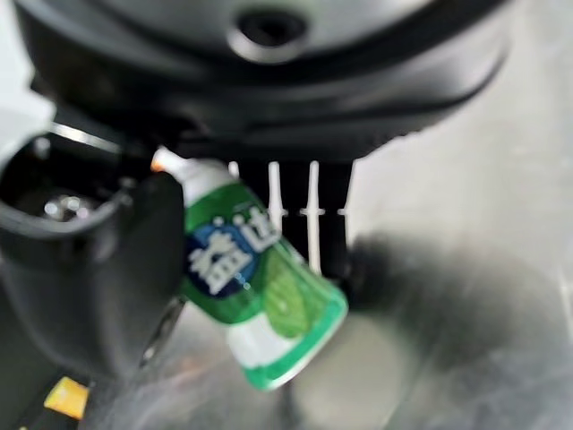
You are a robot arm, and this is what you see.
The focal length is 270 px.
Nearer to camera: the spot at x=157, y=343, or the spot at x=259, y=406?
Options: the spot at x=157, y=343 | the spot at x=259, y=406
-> the spot at x=157, y=343
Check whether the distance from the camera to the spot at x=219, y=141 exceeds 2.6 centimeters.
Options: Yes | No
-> Yes
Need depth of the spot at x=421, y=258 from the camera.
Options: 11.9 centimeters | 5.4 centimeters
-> 11.9 centimeters
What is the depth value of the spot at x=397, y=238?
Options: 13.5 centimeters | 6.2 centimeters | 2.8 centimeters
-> 13.5 centimeters
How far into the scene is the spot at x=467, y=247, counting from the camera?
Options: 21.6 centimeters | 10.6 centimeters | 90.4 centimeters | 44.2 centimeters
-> 10.6 centimeters
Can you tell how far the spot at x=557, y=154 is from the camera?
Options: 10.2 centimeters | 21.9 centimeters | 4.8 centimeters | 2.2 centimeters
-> 10.2 centimeters
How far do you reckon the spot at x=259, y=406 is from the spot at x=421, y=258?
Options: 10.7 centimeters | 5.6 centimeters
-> 10.7 centimeters
